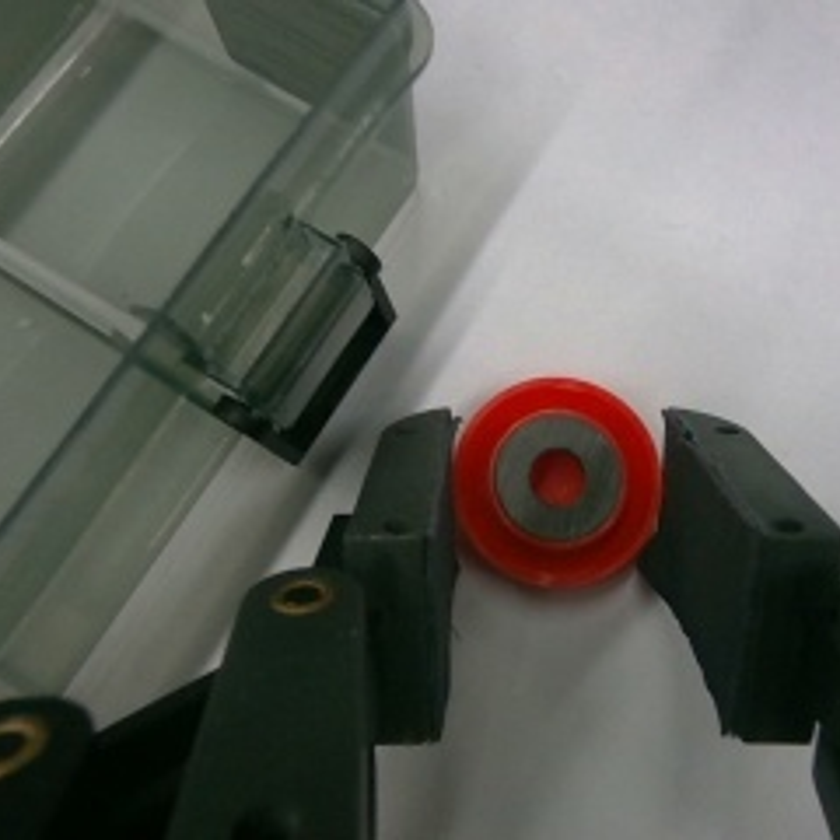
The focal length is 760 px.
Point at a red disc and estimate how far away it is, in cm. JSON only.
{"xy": [565, 411], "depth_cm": 9.3}
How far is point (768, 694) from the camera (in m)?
0.07
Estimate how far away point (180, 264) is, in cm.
11.9
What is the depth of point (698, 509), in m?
0.08
